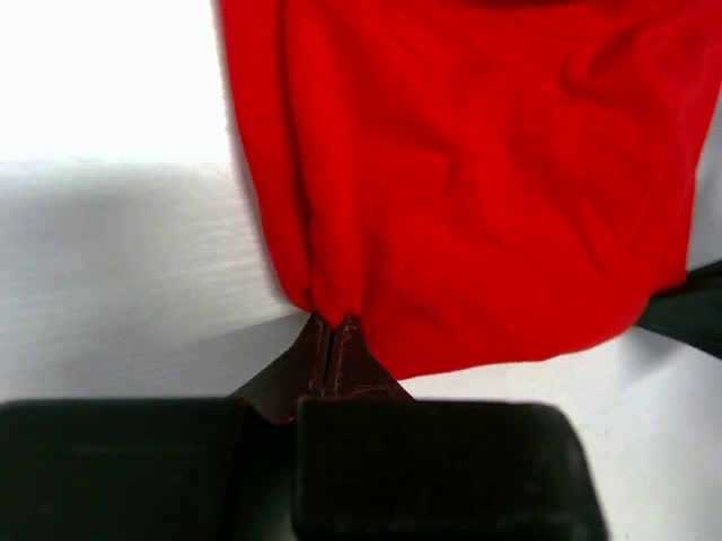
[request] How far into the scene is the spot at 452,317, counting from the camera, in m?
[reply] 0.163 m
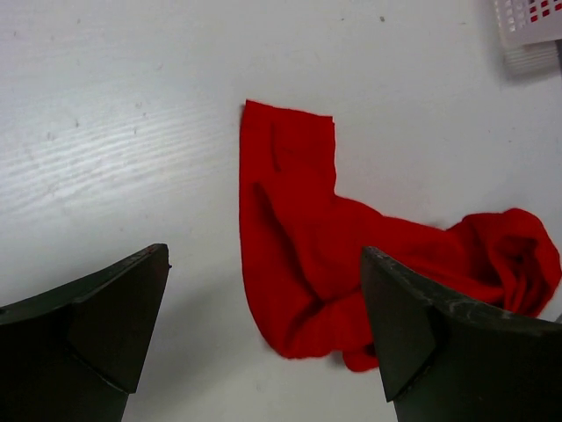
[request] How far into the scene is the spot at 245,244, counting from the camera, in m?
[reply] 0.274 m
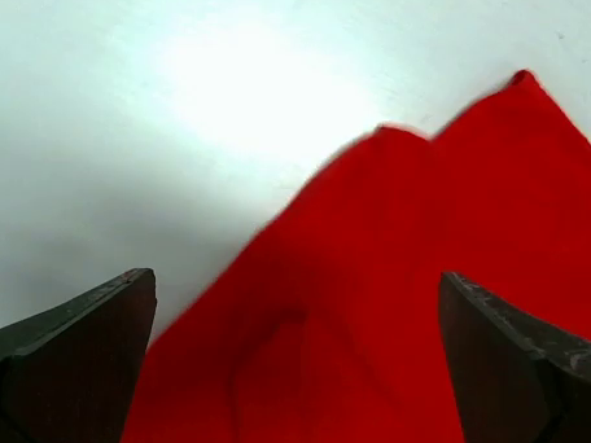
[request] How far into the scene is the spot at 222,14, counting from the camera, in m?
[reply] 0.220 m
